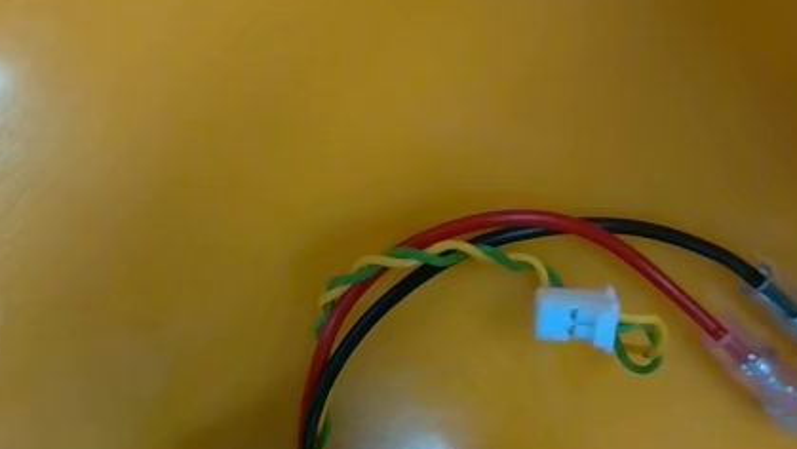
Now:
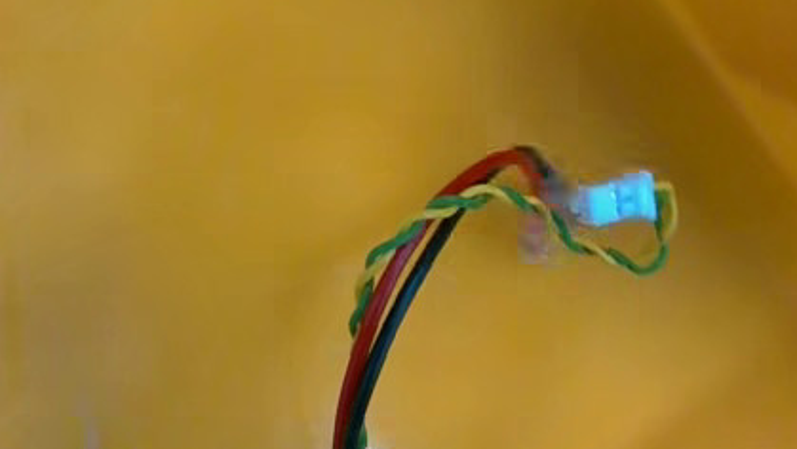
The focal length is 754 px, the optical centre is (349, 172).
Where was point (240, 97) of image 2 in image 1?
[110, 41]
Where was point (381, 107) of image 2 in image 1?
[334, 54]
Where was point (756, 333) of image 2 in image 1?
out of view
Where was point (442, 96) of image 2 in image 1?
[433, 34]
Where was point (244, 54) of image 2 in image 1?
out of view
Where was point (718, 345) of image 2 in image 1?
out of view
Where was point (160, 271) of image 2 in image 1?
[20, 306]
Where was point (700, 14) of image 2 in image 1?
out of view
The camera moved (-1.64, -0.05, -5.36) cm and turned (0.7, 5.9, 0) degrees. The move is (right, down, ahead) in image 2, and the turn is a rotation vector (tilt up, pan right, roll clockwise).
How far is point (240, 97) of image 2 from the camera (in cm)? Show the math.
Same point in image 1: (110, 41)
Lens distortion: small
With the camera's turn undone = (110, 41) rotated by (-0.7, -5.9, 0) degrees = (22, 46)
Disparity in x = 22 − 240 = -218 px
Pixels from centre = 22 − 349 = -327 px
Depth = (focal length × move right − pixels from centre × move ahead) / disparity = (754 × (-1.64) − (-327) × (-5.36)) / (-218) = (-1236.56 − 1752.72) / (-218) = -2989.28 / (-218) = 13.7 cm
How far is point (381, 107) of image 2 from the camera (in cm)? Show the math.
Same point in image 1: (334, 54)
Lens distortion: small
With the camera's turn undone = (334, 54) rotated by (-0.7, -5.9, 0) degrees = (256, 63)
Disparity in x = 256 − 381 = -125 px
Pixels from centre = 256 − 349 = -93 px
Depth = (focal length × move right − pixels from centre × move ahead) / disparity = (754 × (-1.64) − (-93) × (-5.36)) / (-125) = (-1236.56 − 498.48) / (-125) = -1735.04 / (-125) = 13.9 cm
